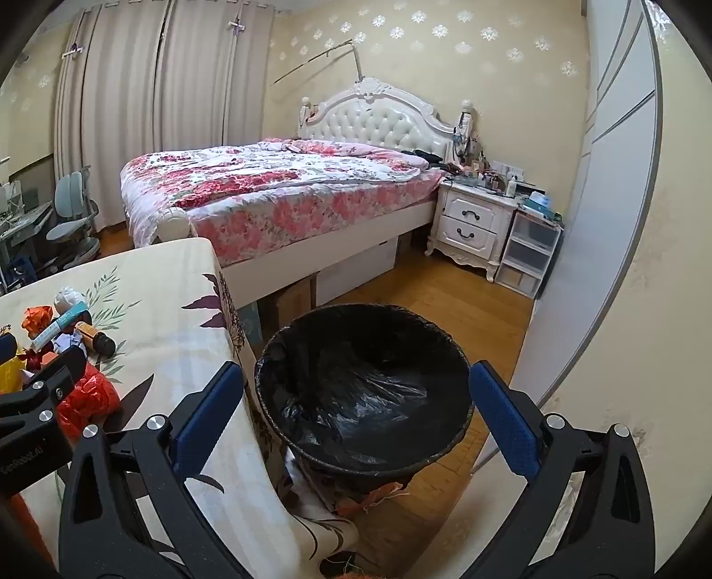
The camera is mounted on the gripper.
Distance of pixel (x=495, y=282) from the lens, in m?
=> approx. 1.718 m
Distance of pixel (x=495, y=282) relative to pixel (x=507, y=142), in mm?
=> approx. 1067 mm
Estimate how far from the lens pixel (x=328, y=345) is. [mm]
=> approx. 416 mm
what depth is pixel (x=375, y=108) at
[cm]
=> approx. 207.7 cm
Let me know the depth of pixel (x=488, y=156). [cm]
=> approx. 175.7 cm
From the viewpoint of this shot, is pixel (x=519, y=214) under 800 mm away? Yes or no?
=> no
